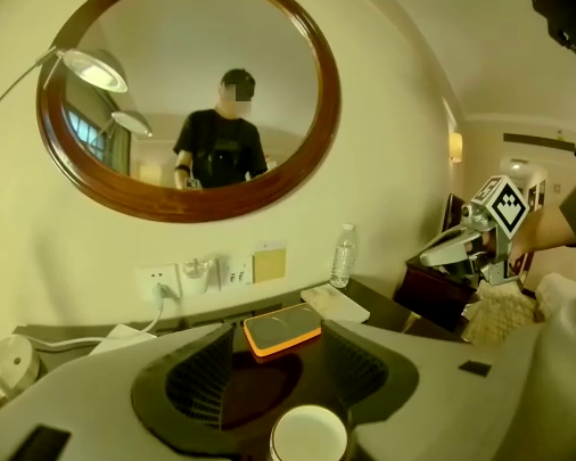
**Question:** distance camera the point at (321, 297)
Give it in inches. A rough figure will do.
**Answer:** 19 in, roughly.

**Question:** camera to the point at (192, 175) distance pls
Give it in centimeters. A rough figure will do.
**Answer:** Depth: 32 cm.

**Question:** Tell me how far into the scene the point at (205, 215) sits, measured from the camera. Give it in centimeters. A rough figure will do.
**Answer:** 34 cm.

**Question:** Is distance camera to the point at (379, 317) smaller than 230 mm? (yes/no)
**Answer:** no

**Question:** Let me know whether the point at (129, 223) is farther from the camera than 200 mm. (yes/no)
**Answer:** yes

